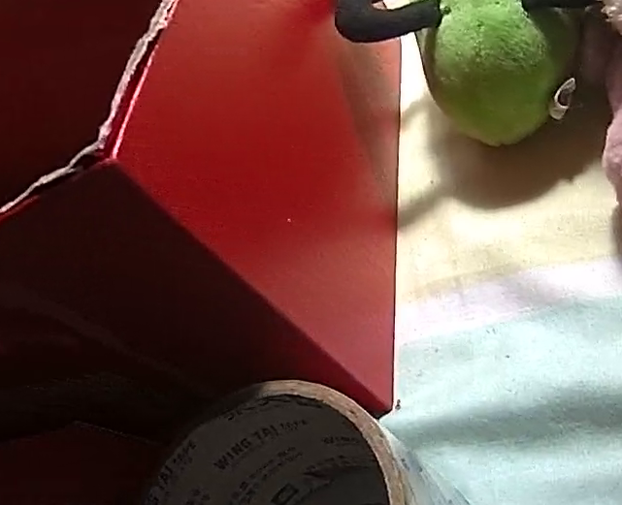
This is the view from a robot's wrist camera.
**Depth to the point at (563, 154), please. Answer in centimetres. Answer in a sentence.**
The camera is separated from the point at (563, 154) by 24.4 centimetres.

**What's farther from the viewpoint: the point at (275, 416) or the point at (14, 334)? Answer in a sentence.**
Looking at the point at (275, 416) and the point at (14, 334), the one further back is the point at (14, 334).

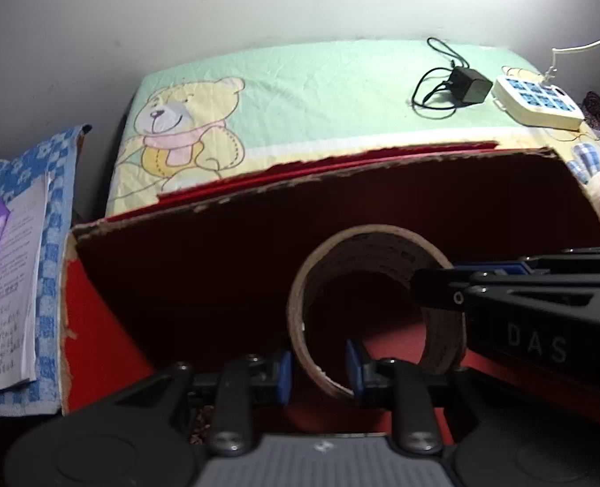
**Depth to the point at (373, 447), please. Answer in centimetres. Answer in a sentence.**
The camera is separated from the point at (373, 447) by 5.7 centimetres.

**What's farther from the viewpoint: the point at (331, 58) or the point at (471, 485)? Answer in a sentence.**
Looking at the point at (331, 58) and the point at (471, 485), the one further back is the point at (331, 58).

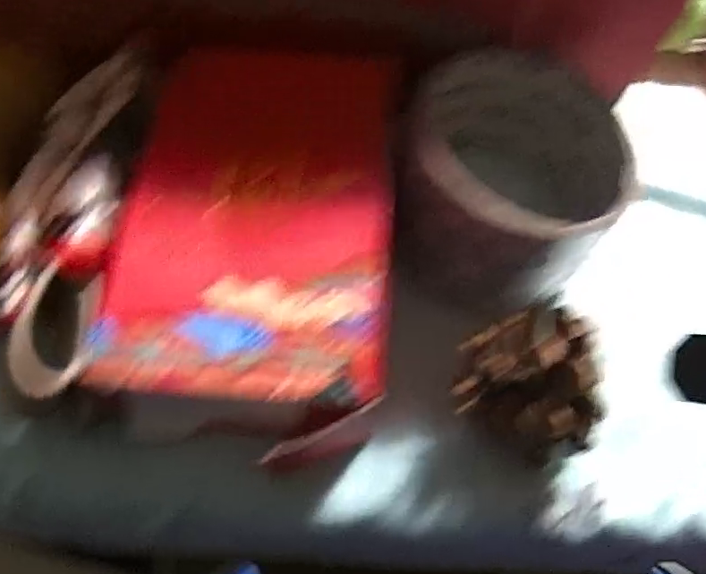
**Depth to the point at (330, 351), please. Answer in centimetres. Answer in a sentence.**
The camera is separated from the point at (330, 351) by 19.0 centimetres.

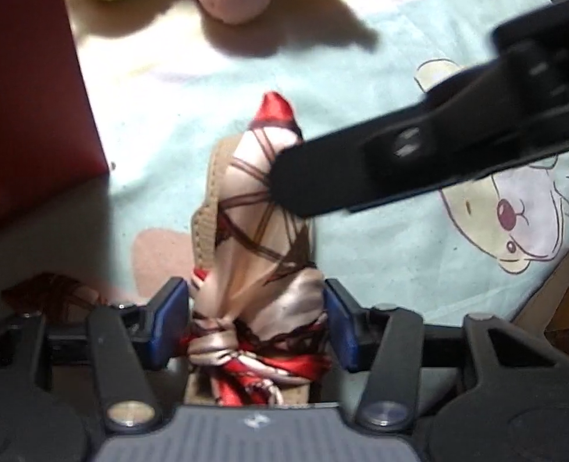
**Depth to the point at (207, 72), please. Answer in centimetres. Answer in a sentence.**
The camera is separated from the point at (207, 72) by 20.3 centimetres.

